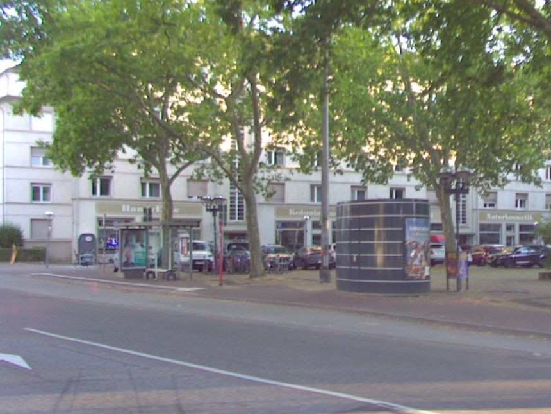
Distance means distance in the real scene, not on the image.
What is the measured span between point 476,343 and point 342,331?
2.97 m

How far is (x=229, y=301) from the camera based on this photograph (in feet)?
68.1

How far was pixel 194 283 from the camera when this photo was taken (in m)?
27.9

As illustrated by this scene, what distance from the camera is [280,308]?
18.6m

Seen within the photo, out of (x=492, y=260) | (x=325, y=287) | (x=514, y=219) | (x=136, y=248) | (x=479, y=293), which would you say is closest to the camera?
(x=479, y=293)

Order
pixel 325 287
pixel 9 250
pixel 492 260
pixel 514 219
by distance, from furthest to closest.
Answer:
pixel 514 219, pixel 9 250, pixel 492 260, pixel 325 287

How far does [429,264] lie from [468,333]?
6100 millimetres

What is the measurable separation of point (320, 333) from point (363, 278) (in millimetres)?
5819

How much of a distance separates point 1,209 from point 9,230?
6.52m

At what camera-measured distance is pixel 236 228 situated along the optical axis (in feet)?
178

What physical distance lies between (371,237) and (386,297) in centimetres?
173

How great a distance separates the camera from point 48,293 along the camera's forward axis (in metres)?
26.0

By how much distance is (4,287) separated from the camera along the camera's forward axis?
2936 centimetres

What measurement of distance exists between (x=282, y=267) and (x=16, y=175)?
106 feet

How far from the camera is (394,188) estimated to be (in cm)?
5814

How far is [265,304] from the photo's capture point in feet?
63.3

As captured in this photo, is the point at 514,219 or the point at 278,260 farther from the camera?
the point at 514,219

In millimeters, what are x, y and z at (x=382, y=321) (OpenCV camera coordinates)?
(2466, 2577, 14447)

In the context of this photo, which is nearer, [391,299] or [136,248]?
[391,299]

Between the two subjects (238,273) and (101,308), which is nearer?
(101,308)

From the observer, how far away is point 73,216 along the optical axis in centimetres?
5095

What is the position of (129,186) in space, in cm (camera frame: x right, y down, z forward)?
(-1095, -147, 5210)

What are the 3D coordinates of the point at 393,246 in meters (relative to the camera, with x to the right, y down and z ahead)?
(3.37, 1.09, 17.87)
